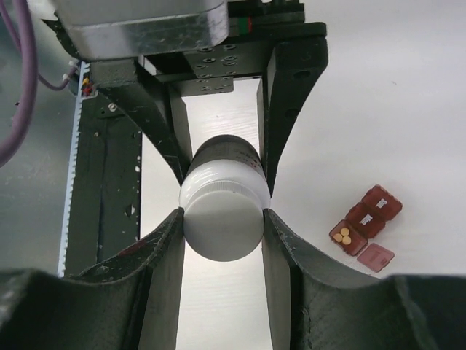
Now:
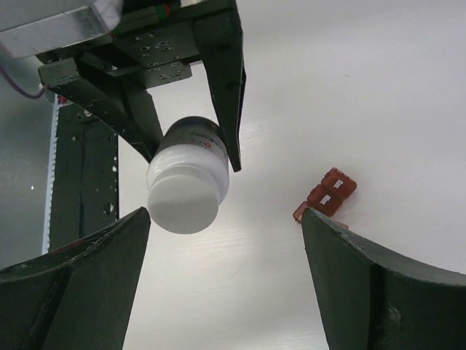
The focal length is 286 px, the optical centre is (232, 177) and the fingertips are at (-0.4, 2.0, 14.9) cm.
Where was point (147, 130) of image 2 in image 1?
[181, 141]
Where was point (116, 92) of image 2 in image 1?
[161, 99]
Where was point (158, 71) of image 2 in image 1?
[205, 82]
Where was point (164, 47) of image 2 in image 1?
[229, 61]
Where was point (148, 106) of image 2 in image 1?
[182, 116]
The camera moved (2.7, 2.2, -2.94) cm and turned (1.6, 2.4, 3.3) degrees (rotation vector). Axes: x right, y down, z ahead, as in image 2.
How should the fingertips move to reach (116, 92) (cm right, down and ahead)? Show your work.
Match in image 1: (161, 99)
Lens distortion: small
Without the rotation = (161, 99) rotated by (-1.6, -2.4, -3.3) degrees = (145, 111)
Parallax in x = 145 - 116 = 29 px
Pixels from centre = 145 - 232 = -87 px
Depth = (focal length * move right - pixels from centre * move ahead) / parallax = (286 * 2.7 - (-87) * (-2.94)) / 29 = (772.2 - 255.78) / 29 = 516.42 / 29 = 17.8 cm
Right of the camera = (x - centre x) * depth / focal length = (116 - 232) * 17.8 / 286 = -7.2 cm
Down from the camera = (y - centre y) * depth / focal length = (92 - 177) * 17.8 / 286 = -5.3 cm
From the fingertips = (right, down, depth) - fingertips = (-7.2, -5.3, 17.8) - (-0.4, 2.0, 14.9) = (-6.8, -7.3, 2.9) cm
If I closed now, would that point be between the fingertips? no
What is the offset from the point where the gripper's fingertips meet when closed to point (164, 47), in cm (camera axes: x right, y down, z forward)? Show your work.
Match in image 1: (229, 61)
Lens distortion: small
Without the rotation = (229, 61) rotated by (-1.6, -2.4, -3.3) degrees = (211, 71)
Parallax in x = 211 - 164 = 47 px
Pixels from centre = 211 - 232 = -21 px
Depth = (focal length * move right - pixels from centre * move ahead) / parallax = (286 * 2.7 - (-21) * (-2.94)) / 47 = (772.2 - 61.74) / 47 = 710.46 / 47 = 15.1 cm
Right of the camera = (x - centre x) * depth / focal length = (164 - 232) * 15.1 / 286 = -3.6 cm
Down from the camera = (y - centre y) * depth / focal length = (47 - 177) * 15.1 / 286 = -6.9 cm
From the fingertips = (right, down, depth) - fingertips = (-3.6, -6.9, 15.1) - (-0.4, 2.0, 14.9) = (-3.2, -8.9, 0.2) cm
If I closed now, would that point be between the fingertips? no
